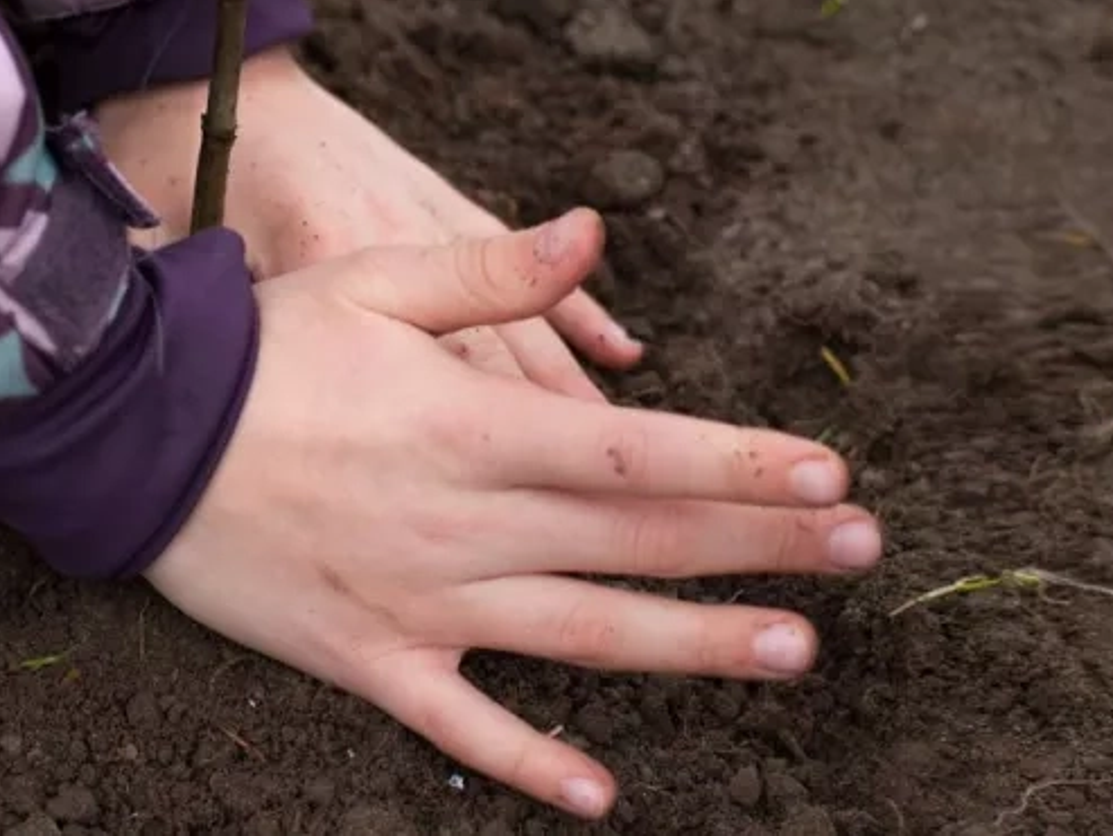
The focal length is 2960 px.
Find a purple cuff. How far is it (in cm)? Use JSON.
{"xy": [129, 419], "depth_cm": 61.2}
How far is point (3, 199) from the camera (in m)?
0.582
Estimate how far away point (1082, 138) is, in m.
0.792
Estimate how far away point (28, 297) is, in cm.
59.0
